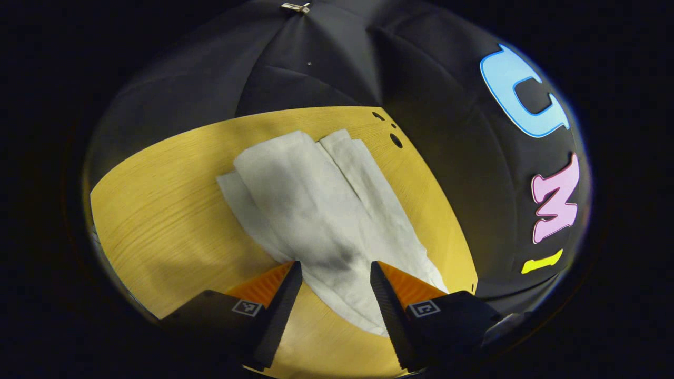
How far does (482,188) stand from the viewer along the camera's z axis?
0.406 meters

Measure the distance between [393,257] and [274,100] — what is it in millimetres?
547

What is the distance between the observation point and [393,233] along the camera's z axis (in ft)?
0.749

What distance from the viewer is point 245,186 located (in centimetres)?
13.0

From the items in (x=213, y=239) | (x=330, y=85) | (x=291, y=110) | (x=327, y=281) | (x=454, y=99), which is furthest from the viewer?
(x=330, y=85)

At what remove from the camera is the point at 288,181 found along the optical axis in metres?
0.150

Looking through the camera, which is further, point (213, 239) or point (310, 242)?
point (310, 242)

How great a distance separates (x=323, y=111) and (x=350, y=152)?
0.321 feet

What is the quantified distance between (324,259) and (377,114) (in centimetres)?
43.8

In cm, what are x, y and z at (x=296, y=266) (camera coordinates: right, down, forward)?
(-3.2, 6.6, 11.9)

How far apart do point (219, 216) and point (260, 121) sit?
12.5cm

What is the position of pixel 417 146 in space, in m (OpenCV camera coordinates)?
(0.270, -0.178, 0.504)

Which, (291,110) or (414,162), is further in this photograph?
(414,162)

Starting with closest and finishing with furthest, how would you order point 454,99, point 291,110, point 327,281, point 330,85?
point 327,281 → point 291,110 → point 454,99 → point 330,85

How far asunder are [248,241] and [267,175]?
68 millimetres

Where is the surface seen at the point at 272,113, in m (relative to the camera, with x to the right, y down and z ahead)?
(-0.081, -0.111, 0.177)

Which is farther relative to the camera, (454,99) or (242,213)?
(454,99)

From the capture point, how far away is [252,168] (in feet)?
0.440

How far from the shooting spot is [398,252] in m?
0.219

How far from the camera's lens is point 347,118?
0.294 metres

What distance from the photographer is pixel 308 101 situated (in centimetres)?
45.3

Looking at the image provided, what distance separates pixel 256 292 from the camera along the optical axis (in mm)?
72

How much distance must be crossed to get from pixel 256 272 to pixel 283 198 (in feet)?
0.252
